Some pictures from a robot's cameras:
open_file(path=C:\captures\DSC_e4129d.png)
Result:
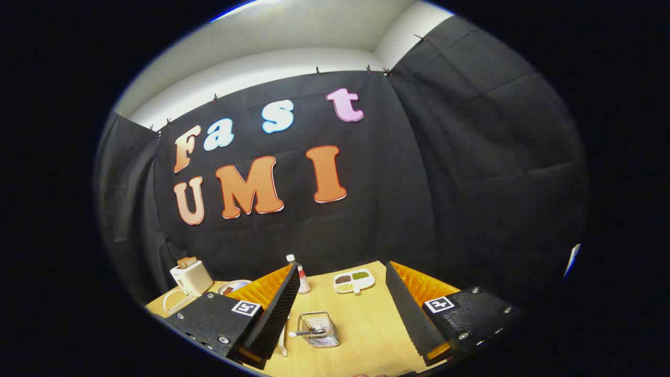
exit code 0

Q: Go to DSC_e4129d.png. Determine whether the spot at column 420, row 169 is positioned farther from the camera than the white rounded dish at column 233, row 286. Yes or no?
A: Yes
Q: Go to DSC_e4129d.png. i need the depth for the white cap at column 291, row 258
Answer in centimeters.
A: 54.0 cm
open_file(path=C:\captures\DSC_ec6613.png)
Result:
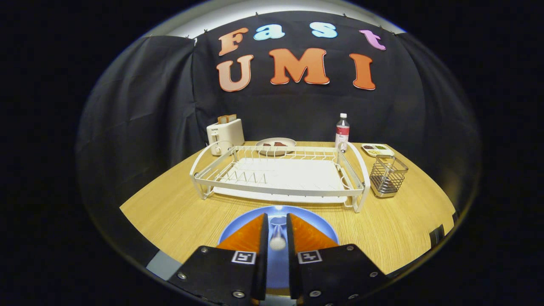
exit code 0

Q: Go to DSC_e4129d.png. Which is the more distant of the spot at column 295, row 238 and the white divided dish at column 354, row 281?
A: The spot at column 295, row 238
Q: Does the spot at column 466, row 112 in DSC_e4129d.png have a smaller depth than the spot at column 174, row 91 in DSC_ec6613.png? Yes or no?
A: Yes
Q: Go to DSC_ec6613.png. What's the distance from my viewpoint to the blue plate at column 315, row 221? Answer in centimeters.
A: 22.6 cm
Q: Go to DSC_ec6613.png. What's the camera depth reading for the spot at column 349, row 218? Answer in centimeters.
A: 22.8 cm
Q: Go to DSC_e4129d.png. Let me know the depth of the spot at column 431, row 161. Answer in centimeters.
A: 76.5 cm
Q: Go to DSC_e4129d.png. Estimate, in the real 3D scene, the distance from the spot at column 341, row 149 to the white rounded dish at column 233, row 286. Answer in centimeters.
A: 93.2 cm
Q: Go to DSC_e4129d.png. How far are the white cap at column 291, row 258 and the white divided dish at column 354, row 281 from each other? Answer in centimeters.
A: 25.0 cm
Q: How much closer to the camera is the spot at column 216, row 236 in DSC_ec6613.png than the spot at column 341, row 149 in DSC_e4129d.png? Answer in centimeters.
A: 61.2 cm
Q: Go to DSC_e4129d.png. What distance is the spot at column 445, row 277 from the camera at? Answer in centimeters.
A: 68.1 cm
